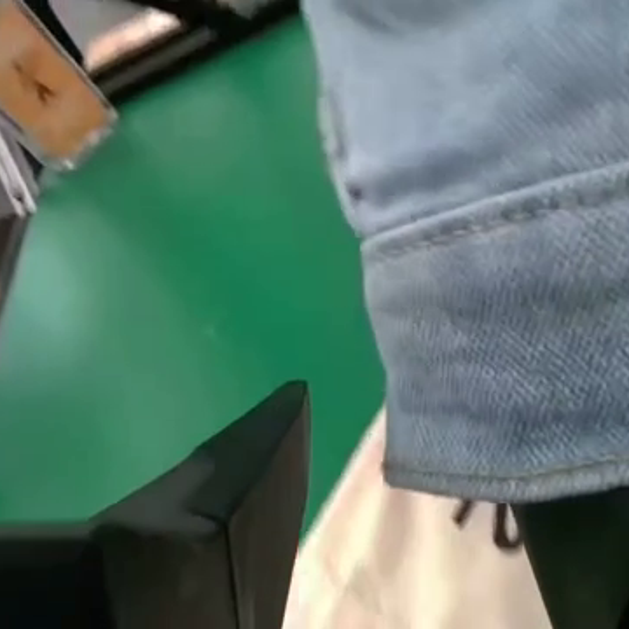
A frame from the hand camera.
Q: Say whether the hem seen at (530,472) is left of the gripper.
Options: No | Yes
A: No
